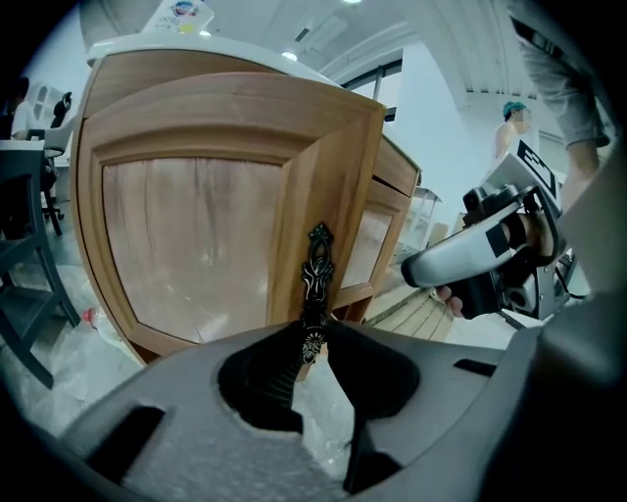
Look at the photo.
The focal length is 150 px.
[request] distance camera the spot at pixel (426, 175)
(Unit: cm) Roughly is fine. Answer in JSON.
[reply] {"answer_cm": 186}
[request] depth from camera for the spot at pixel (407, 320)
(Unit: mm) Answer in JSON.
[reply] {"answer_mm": 737}
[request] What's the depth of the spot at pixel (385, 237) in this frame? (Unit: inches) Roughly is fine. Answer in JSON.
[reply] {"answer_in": 13}
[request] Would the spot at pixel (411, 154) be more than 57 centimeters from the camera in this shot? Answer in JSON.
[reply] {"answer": false}
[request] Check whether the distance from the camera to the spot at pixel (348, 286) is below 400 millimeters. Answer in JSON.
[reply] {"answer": true}
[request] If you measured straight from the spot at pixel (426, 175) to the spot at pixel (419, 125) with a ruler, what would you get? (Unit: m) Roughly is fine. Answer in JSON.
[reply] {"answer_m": 0.96}
